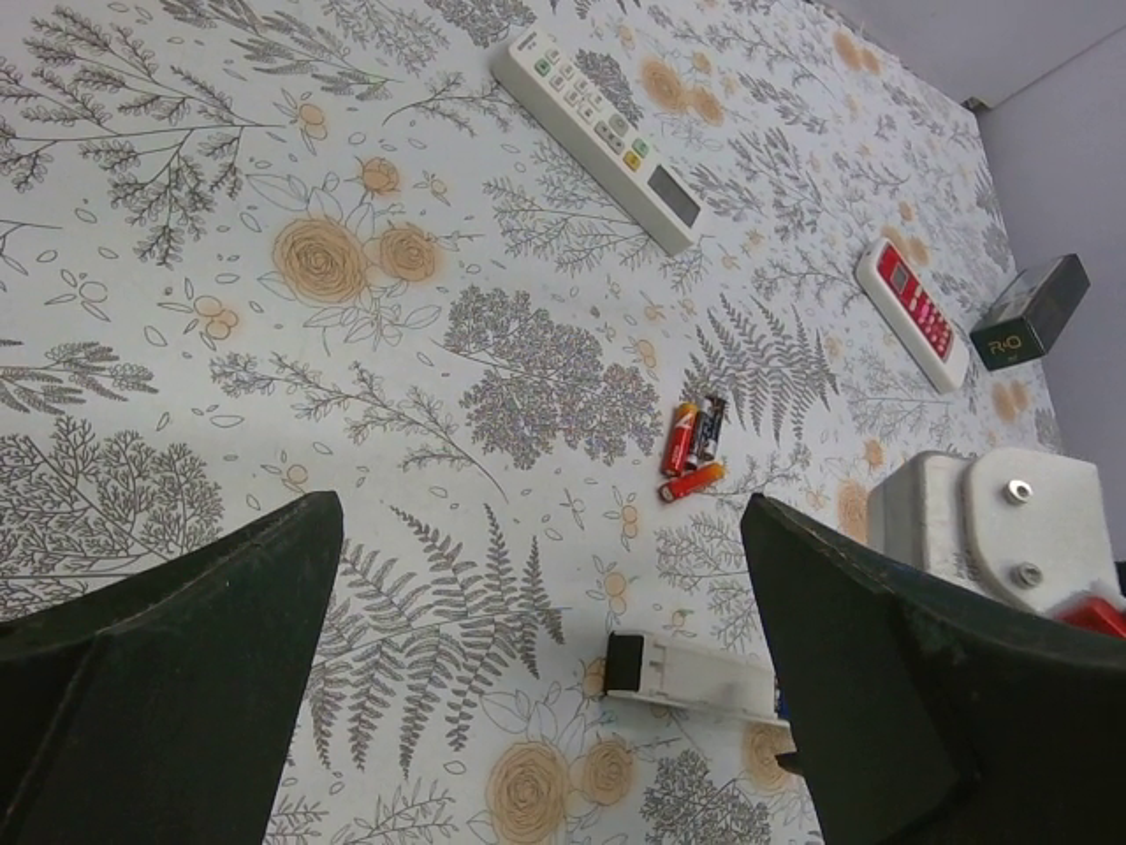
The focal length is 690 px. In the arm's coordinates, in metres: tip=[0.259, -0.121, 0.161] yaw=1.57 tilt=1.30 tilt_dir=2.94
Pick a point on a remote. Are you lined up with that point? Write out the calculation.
Remote: at (533, 69)
Where the gripper would land if lowered straight down: (331, 586)
Error right in the image ≈ 0.067 m
Error up in the image ≈ 0.272 m
Image right, in the arm's axes = (cos(yaw), sin(yaw)) = (cos(1.57), sin(1.57)) = (0.001, 1.000)
Image up, in the arm's axes = (-sin(yaw), cos(yaw)) = (-1.000, 0.001)
Move = error right × image right + error up × image up = 0.067 × (0.001, 1.000) + 0.272 × (-1.000, 0.001) = (-0.272, 0.067) m
Target = tip + move = (0.259, -0.121) + (-0.272, 0.067) = (-0.013, -0.054) m
Distance to move = √((-0.272)² + 0.067²) = 0.280 m
Lined up (within 0.02 m)? 0.280 ≥ 0.02, so no
